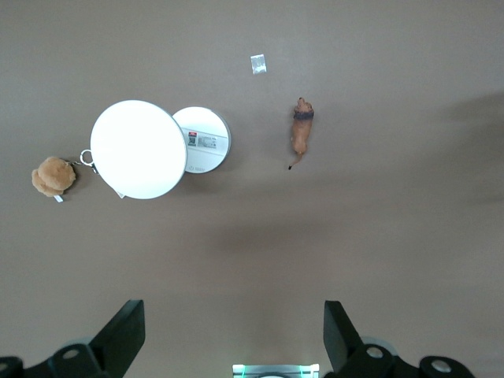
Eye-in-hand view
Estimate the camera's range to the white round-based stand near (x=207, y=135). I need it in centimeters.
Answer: About 54.5 cm.
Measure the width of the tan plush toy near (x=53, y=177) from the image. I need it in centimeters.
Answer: Close to 7.7 cm.
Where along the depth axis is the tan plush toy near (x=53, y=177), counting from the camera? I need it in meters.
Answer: It's about 0.565 m away.
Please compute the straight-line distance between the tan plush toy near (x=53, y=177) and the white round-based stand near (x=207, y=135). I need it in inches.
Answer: They're about 11.9 in apart.
